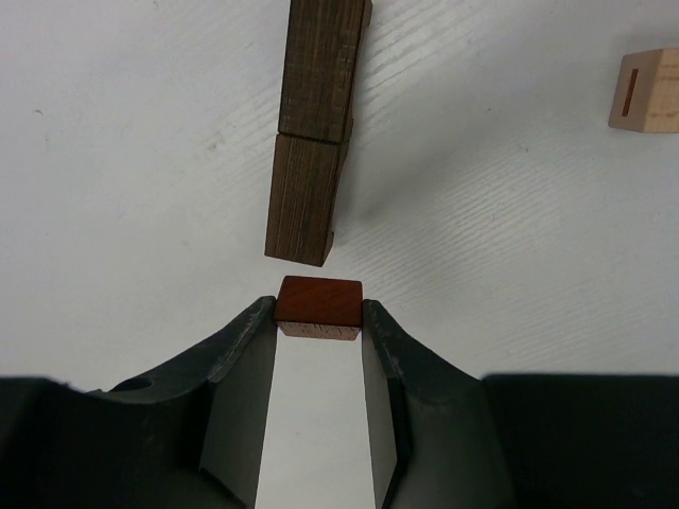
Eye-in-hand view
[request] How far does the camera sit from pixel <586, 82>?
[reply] Roughly 18 cm from the viewpoint.
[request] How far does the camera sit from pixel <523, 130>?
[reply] Roughly 19 cm from the viewpoint.
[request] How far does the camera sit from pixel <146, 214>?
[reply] Roughly 24 cm from the viewpoint.
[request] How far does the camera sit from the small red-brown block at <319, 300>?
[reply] Roughly 15 cm from the viewpoint.
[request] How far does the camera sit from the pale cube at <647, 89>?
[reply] Roughly 16 cm from the viewpoint.
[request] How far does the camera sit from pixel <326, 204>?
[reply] Roughly 19 cm from the viewpoint.
